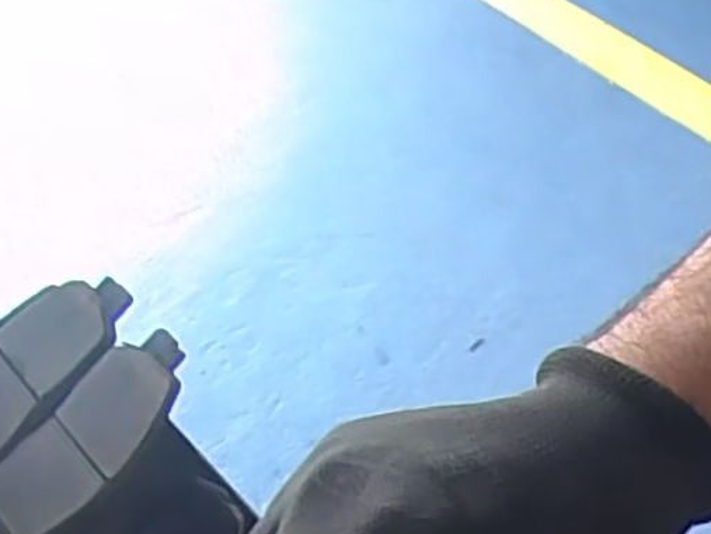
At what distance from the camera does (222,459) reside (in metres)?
1.363

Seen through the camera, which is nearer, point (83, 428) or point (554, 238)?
point (83, 428)

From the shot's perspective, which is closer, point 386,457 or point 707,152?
point 386,457

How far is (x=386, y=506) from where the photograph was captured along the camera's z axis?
219mm

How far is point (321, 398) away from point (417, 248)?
354 millimetres

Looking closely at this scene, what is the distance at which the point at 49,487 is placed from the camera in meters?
0.502

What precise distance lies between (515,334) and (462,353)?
0.403 feet

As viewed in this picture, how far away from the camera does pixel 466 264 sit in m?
1.636

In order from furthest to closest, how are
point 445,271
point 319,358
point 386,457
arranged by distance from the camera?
point 445,271, point 319,358, point 386,457

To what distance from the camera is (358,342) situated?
1506 mm

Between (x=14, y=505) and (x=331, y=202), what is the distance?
1.209m

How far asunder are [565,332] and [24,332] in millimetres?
1298

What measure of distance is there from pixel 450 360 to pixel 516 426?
125.5 cm

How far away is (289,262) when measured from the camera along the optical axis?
1.568 meters

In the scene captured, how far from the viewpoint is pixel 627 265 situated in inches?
71.47

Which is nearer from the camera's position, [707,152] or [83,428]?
[83,428]

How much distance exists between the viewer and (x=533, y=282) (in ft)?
5.778

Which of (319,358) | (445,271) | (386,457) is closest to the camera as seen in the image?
(386,457)

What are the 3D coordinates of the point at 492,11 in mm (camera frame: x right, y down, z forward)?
(260, -482, 1804)

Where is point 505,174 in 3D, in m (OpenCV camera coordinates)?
(0.267, -0.165, 1.696)

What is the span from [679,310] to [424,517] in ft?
0.360

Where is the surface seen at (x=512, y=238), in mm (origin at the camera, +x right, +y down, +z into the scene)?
(286, -51, 1728)

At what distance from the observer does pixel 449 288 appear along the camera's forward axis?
1.602 metres
